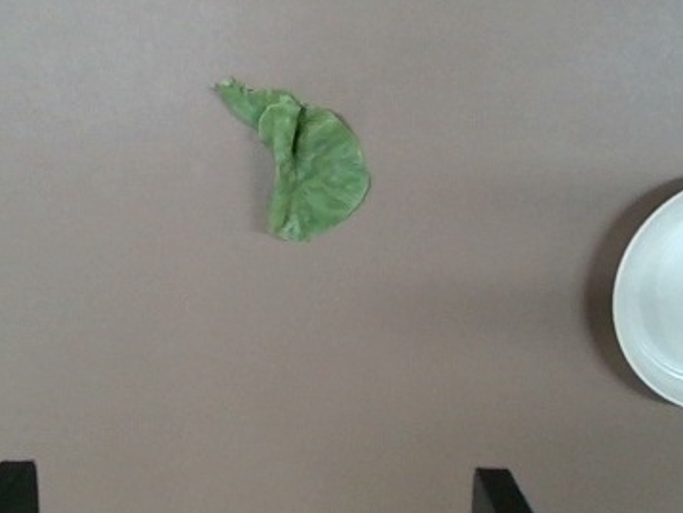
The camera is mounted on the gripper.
**How far away from the viewer does the spot at <590, 510> sit?**
667 millimeters

**Distance of the spot at <246, 215> from camera < 500 millimeters? (yes/no)**
No

**Work out how far the spot at <630, 272> is from the camera's viewpoint.**
605 millimeters

**Guess how far the spot at <204, 67> is from the lens.**
578 millimeters

**Q: distance between the spot at <246, 215> and the spot at <594, 432>?**
352 millimeters

**how far between the spot at <204, 67> and the spot at <590, 510>**
505 millimeters

